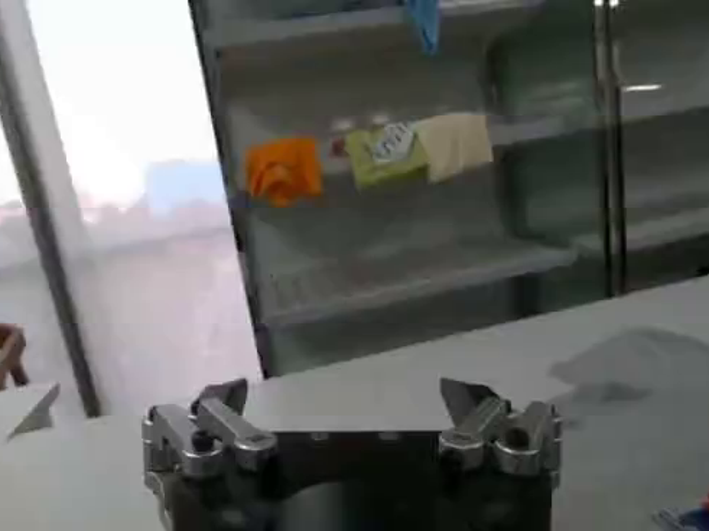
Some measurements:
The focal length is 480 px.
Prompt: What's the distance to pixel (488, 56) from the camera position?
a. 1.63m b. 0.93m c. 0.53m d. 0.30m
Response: a.

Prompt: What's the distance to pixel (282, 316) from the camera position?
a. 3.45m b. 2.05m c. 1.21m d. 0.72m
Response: c.

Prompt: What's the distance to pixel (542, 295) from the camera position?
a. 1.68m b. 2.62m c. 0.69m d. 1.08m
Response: a.

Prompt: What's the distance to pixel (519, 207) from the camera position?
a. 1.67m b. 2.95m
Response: a.

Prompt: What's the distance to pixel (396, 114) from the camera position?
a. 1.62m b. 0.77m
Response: a.

